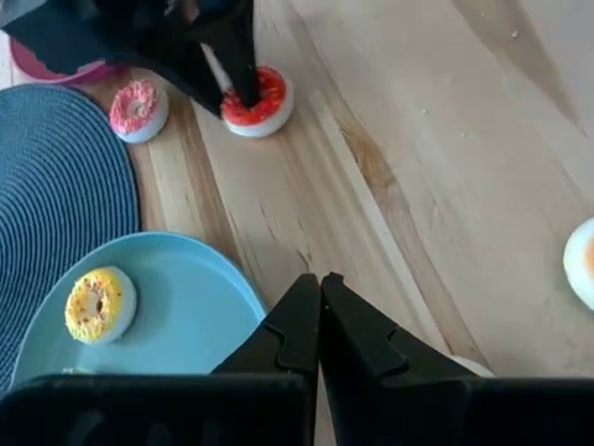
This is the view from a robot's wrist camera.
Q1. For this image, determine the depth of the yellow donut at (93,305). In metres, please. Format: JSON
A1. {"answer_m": 0.25}

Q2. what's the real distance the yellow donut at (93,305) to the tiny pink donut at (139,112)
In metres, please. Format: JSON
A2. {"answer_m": 0.14}

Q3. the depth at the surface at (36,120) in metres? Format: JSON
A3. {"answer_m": 0.36}

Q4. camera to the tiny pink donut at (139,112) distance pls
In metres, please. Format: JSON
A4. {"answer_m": 0.29}

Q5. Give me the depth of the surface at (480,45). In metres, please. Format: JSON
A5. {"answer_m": 0.23}

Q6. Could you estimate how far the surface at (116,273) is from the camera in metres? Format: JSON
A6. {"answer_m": 0.25}

